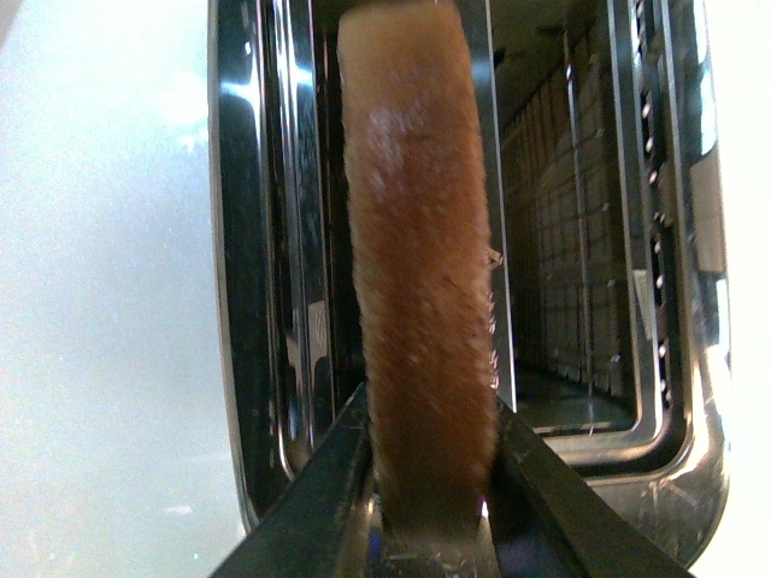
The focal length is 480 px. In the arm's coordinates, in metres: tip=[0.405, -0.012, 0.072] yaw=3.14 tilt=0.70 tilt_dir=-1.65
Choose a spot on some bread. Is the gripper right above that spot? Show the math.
Bread: pixel (416, 266)
Spot straight below the gripper: (423, 402)
Offset right in the image ~ -0.006 m
Offset up in the image ~ 0.020 m
Image right, in the arm's axes = (cos(yaw), sin(yaw)) = (cos(3.14), sin(3.14)) = (-1.000, 0.002)
Image up, in the arm's axes = (-sin(yaw), cos(yaw)) = (-0.002, -1.000)
Move = offset right * image right + offset up * image up = -0.006 * (-1.000, 0.002) + 0.020 * (-0.002, -1.000) = (0.006, -0.020) m
New position = tip + move = (0.405, -0.012) + (0.006, -0.020) = (0.411, -0.032) m
Length of the move = sqrt(0.006**2 + (-0.020)**2) = 0.021 m
Lined up (within 0.02 m)? 0.021 >= 0.02, so no
